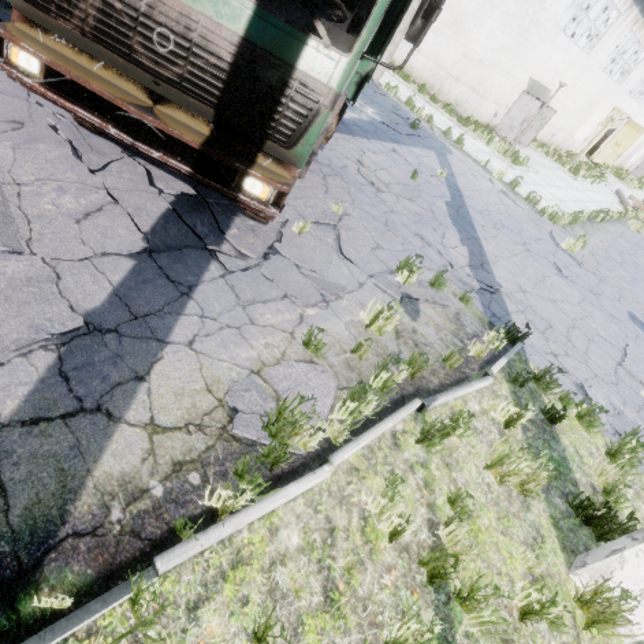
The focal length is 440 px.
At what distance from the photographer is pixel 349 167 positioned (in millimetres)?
8955

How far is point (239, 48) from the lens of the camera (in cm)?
328

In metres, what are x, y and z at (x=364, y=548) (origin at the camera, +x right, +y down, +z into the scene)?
(0.31, 1.69, 3.48)

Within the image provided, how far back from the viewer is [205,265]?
186 inches

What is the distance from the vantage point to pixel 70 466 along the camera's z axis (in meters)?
2.82

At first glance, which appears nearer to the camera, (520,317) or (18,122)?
(18,122)

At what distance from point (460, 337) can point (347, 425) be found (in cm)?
313

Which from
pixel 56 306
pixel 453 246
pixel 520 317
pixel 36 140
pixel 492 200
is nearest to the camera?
pixel 56 306

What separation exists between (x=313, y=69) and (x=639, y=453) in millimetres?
5974

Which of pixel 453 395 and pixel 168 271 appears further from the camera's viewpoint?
pixel 453 395

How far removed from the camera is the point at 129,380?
3.40 m

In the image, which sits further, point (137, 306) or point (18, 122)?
point (18, 122)

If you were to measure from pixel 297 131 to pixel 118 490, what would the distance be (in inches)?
120

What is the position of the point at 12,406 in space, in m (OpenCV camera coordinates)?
(-2.06, 0.55, 2.87)

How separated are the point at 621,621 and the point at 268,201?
449cm

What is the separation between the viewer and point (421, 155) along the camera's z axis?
40.8 ft

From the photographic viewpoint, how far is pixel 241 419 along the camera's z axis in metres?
3.58

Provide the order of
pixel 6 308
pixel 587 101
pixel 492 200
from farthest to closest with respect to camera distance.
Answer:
1. pixel 587 101
2. pixel 492 200
3. pixel 6 308

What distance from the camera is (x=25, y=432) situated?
9.21ft

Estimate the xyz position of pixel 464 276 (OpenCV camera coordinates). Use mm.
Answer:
(2483, -827, 7779)

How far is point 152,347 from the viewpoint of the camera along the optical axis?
146 inches

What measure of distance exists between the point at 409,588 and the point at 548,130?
30.2m

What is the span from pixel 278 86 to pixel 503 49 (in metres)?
19.9
